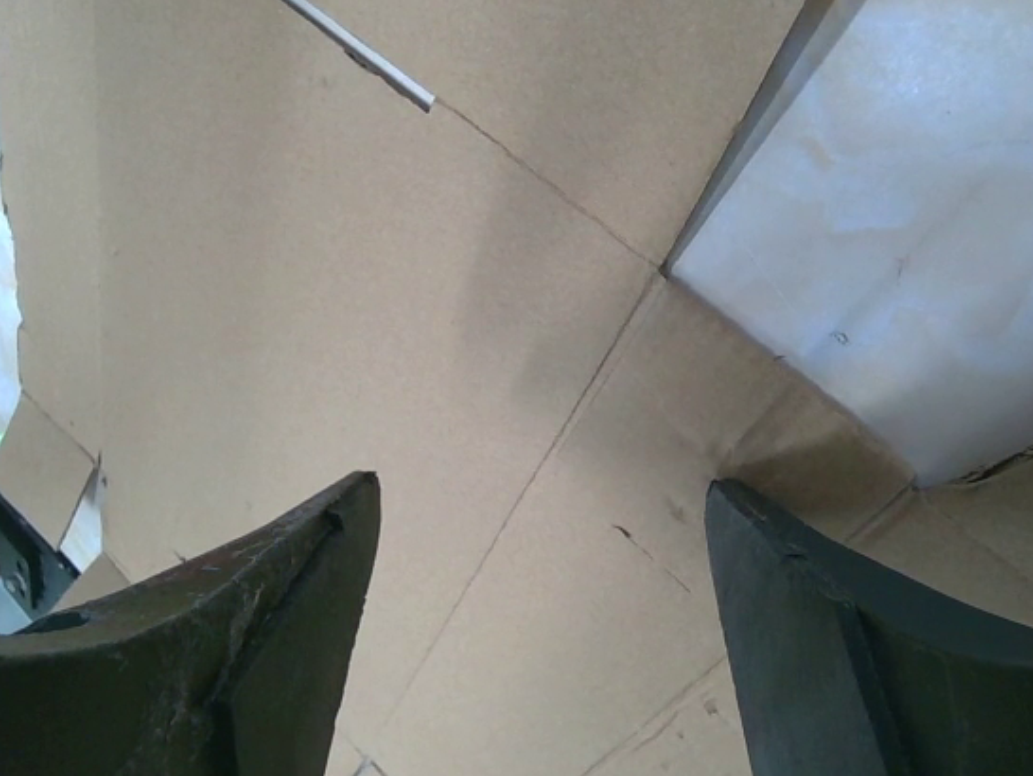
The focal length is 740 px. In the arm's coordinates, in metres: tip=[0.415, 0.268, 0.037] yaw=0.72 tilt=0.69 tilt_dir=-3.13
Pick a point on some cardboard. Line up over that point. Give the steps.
Cardboard: at (612, 55)
Where the gripper would land: (591, 444)
Error right in the image ≈ 0.003 m
Error up in the image ≈ 0.080 m
Image right, in the arm's axes = (cos(yaw), sin(yaw)) = (cos(0.72), sin(0.72)) = (0.752, 0.659)
Image up, in the arm's axes = (-sin(yaw), cos(yaw)) = (-0.659, 0.752)
Move = error right × image right + error up × image up = 0.003 × (0.752, 0.659) + 0.080 × (-0.659, 0.752) = (-0.050, 0.062) m
Goal = tip + move = (0.415, 0.268) + (-0.050, 0.062) = (0.365, 0.330) m
Length of the move = √((-0.050)² + 0.062²) = 0.080 m
Already lined up (within 0.02 m)? 0.080 ≥ 0.02, so no
